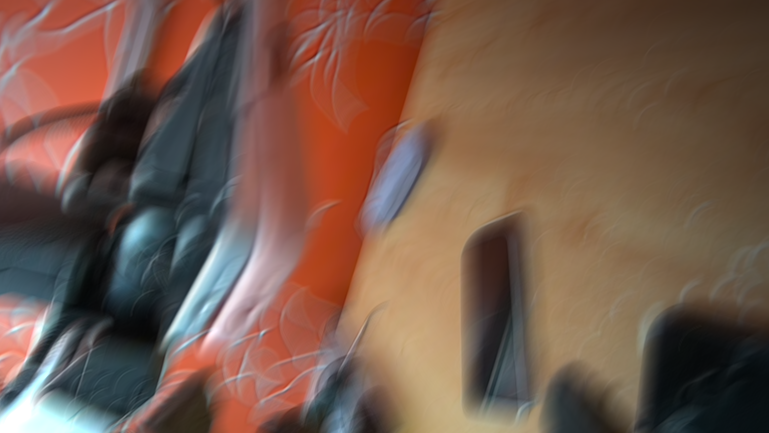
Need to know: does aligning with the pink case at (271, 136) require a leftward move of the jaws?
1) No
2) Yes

2

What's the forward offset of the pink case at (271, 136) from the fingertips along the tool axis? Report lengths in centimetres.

2.4 cm

